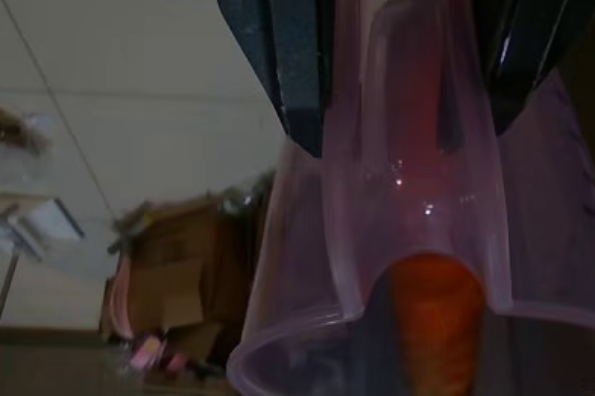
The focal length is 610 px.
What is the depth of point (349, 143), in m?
0.084
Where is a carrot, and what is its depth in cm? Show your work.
Location: (437, 351)
Endpoints: (404, 362), (479, 349)
Apparent size = √((479 − 404)² + (362 − 349)²) = 76 px
Real size ≈ 1.4 cm
Distance from the camera = focal length × real size ÷ apparent size = 610 × 1.4 ÷ 76 = 11.2 cm
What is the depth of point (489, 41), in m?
0.076
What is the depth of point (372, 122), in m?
0.085
